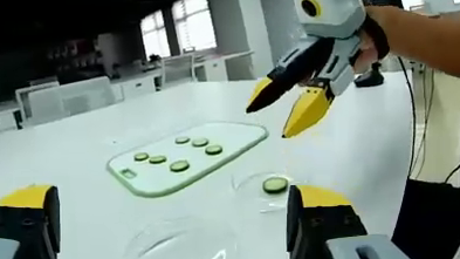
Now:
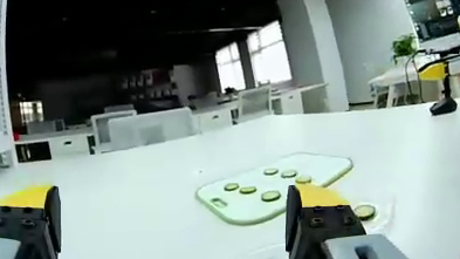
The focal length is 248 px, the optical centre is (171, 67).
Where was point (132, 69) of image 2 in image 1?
[58, 40]
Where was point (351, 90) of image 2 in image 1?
[277, 59]
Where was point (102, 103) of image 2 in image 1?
[29, 77]
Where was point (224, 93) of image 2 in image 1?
[148, 60]
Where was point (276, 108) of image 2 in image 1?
[200, 75]
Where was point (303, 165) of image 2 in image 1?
[216, 134]
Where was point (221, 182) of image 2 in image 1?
[132, 152]
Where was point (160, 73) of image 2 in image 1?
[85, 42]
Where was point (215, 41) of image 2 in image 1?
[140, 9]
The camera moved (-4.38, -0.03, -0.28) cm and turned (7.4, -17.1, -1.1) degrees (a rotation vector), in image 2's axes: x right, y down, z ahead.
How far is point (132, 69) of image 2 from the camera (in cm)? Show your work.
In image 1: (58, 40)
Lens distortion: too large to triangulate
Depth ≈ 437.8 cm
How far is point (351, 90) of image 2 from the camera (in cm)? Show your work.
In image 1: (277, 59)
Lens distortion: too large to triangulate
Depth ≈ 415.9 cm
